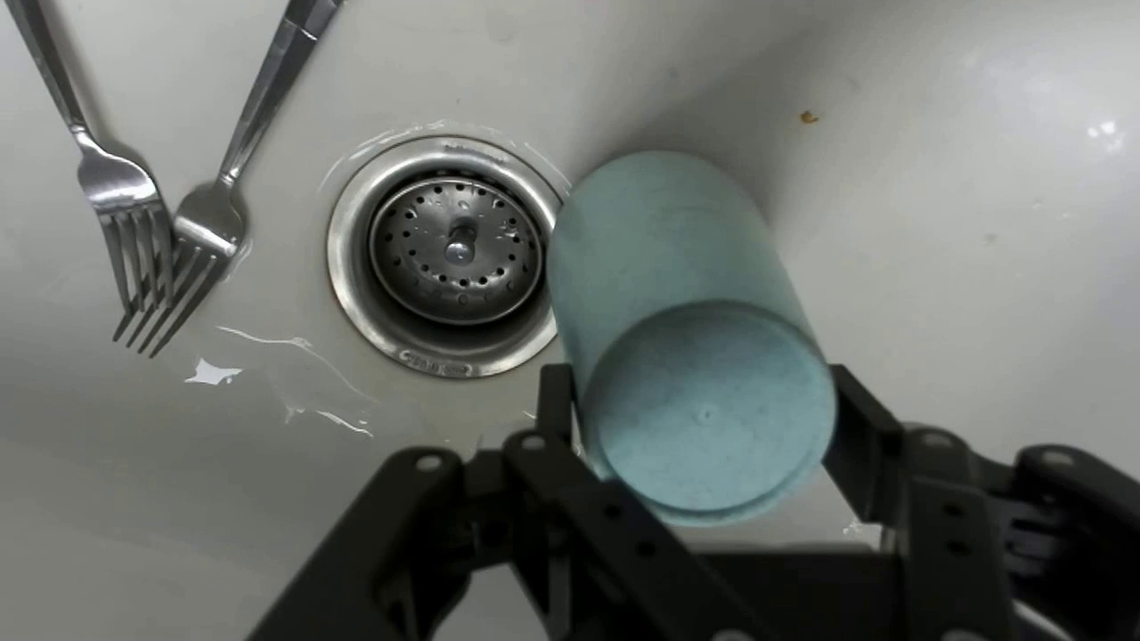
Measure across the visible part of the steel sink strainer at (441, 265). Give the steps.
True size ≈ 12.1 cm
Edge pixels: (437, 374), (447, 136)
Apparent size = sqrt((447 - 437)^2 + (374 - 136)^2) = 238 px
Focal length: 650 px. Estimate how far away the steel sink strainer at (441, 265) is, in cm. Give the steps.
Depth = focal length * true size / apparent size = 650 * 12.1 / 238 = 33.0 cm
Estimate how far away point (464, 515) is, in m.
0.114
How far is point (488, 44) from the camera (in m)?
0.273
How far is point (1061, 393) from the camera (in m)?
0.347
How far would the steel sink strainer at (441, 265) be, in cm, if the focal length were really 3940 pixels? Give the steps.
Depth = focal length * true size / apparent size = 3940 * 12.1 / 238 = 200.3 cm
